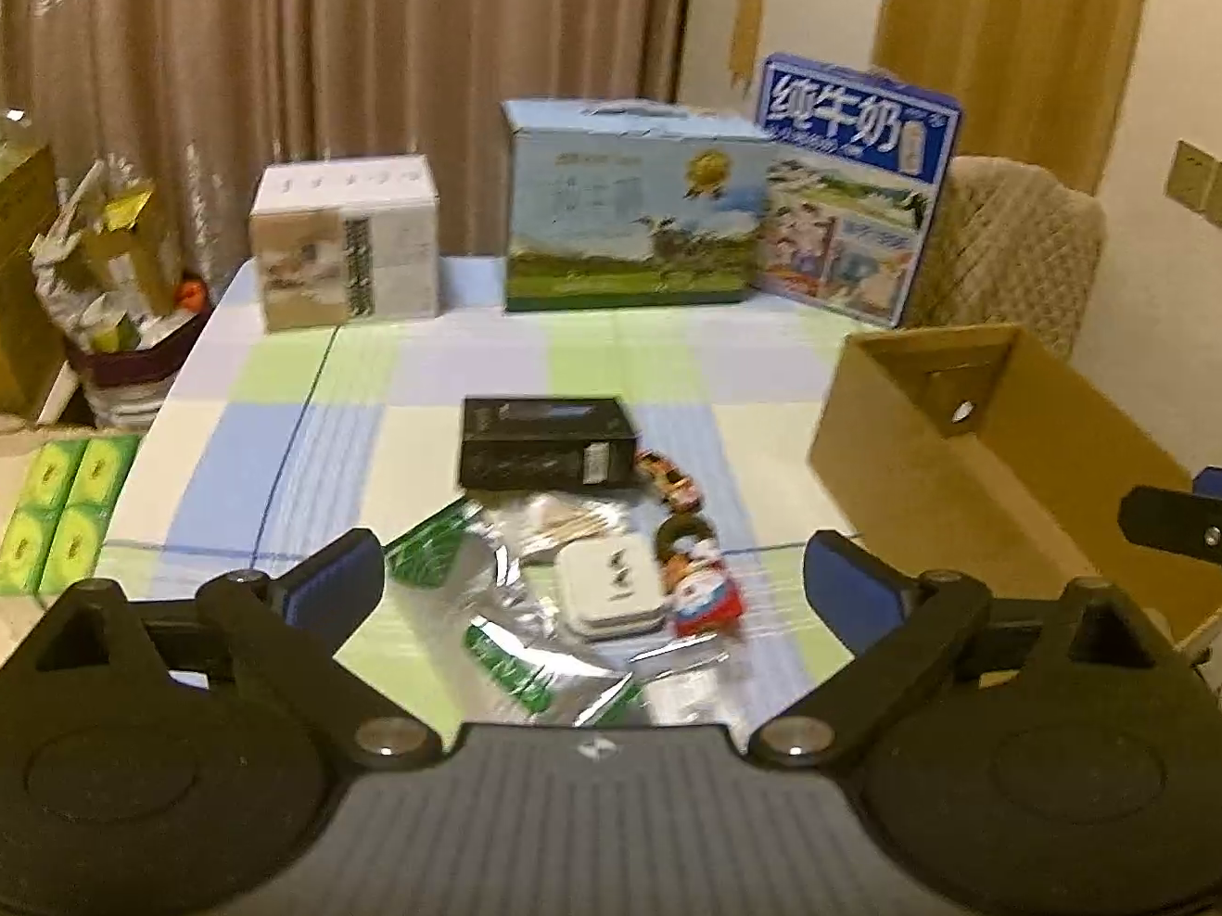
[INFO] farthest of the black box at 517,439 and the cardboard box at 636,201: the cardboard box
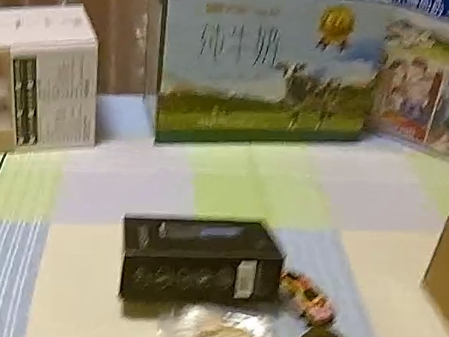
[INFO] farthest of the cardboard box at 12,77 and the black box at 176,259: the cardboard box
